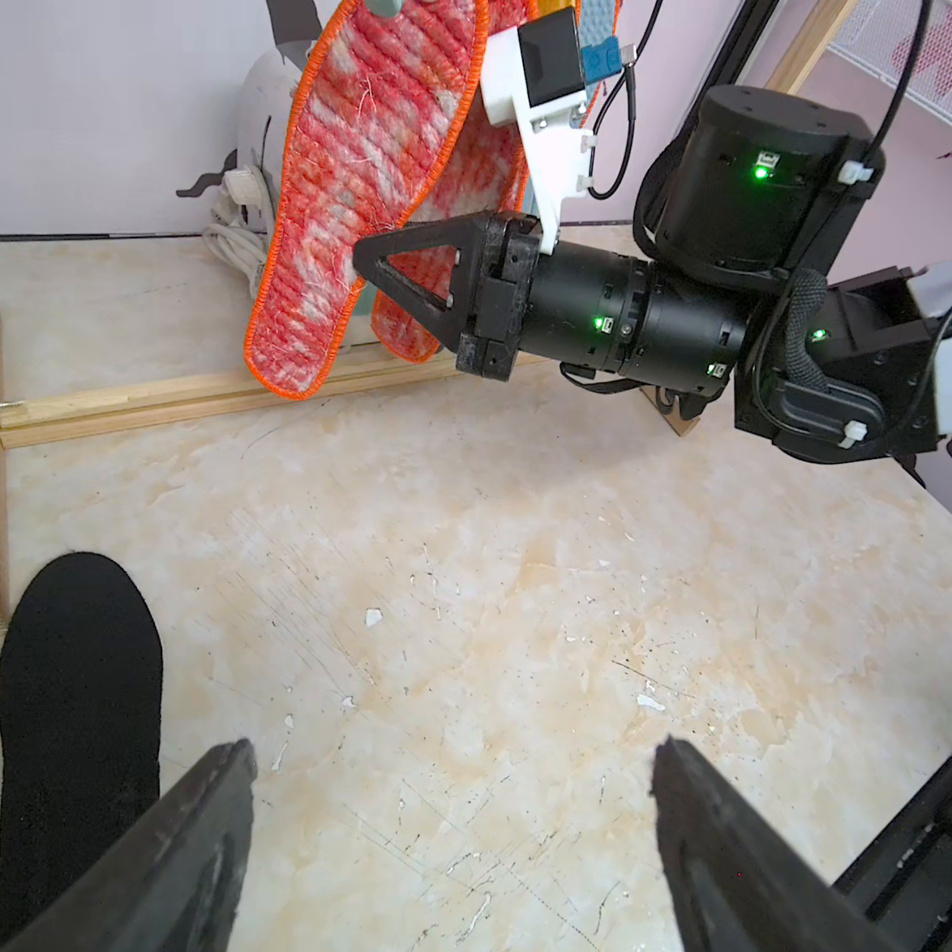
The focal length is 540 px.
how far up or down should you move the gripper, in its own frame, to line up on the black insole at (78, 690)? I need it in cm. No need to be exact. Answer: Down 15cm.
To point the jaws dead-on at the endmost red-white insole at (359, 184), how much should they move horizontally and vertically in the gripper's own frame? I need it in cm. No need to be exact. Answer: Left 4cm and up 8cm.
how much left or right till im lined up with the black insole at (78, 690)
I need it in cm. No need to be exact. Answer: Left 20cm.
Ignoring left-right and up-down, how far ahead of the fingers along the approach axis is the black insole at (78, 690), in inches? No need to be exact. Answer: ~6in.
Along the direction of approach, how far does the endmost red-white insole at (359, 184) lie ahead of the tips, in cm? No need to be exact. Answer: ~25cm.
